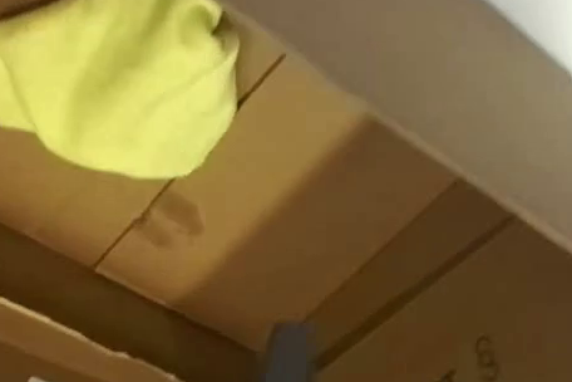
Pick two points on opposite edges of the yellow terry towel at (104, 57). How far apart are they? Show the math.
Real size ≈ 13.6 cm
Edge pixels: (28, 11), (225, 129)
Size in the image = √((225 - 28)² + (129 - 11)²) = 230 px
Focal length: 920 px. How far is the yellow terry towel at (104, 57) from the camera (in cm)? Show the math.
Distance = focal length · real size / size in the image = 920 · 13.6 / 230 = 54.4 cm
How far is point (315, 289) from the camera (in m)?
0.801
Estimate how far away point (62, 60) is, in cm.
55.4
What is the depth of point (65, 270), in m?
0.741
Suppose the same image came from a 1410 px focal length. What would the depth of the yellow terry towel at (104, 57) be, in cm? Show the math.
Distance = focal length · real size / size in the image = 1410 · 13.6 / 230 = 83.4 cm
